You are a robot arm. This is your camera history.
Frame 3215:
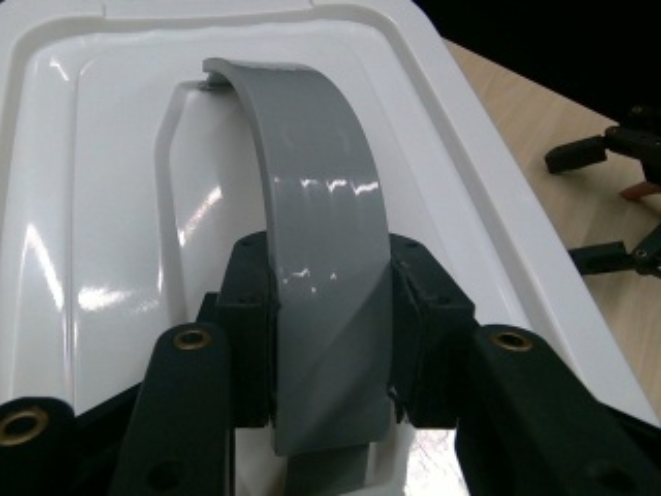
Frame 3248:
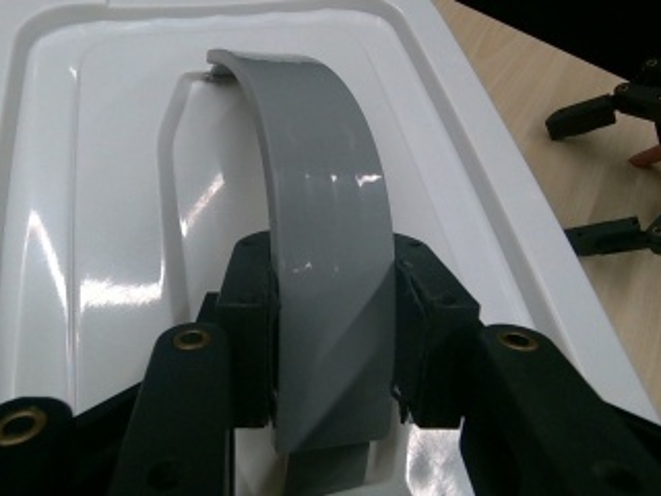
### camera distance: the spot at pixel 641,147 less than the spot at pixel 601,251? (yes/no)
No.

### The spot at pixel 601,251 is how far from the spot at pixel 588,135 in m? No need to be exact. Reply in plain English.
My estimate is 0.12 m.

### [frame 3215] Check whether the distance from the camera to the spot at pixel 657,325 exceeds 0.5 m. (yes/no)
No.

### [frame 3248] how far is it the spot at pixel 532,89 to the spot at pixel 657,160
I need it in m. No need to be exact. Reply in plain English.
They're about 0.10 m apart.

